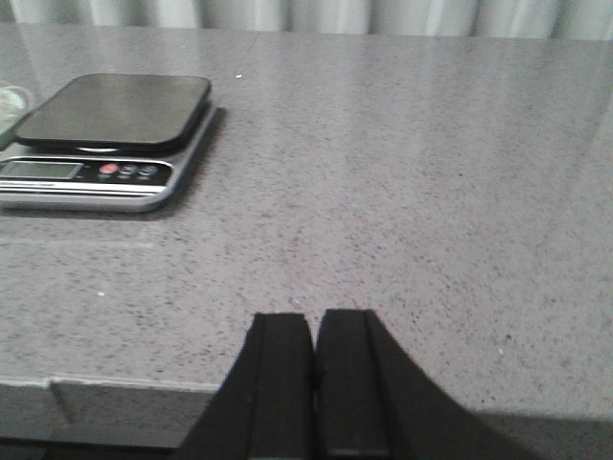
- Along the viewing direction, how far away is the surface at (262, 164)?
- 40.8 centimetres
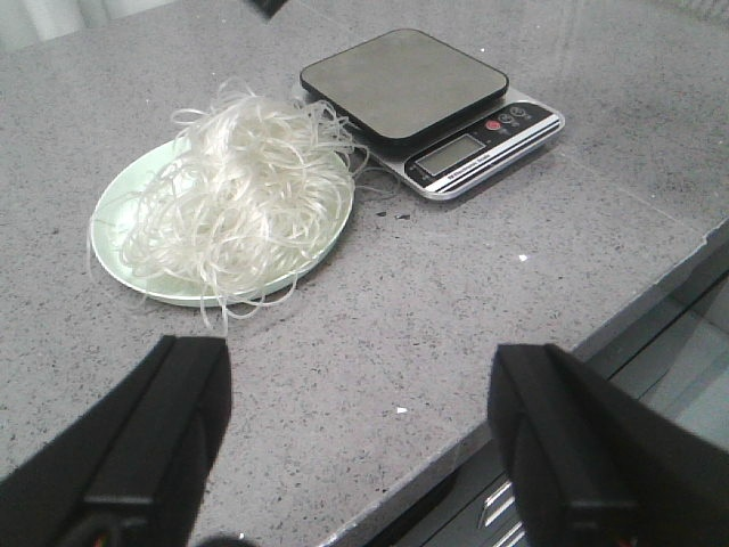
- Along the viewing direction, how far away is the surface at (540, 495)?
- 8.3 centimetres
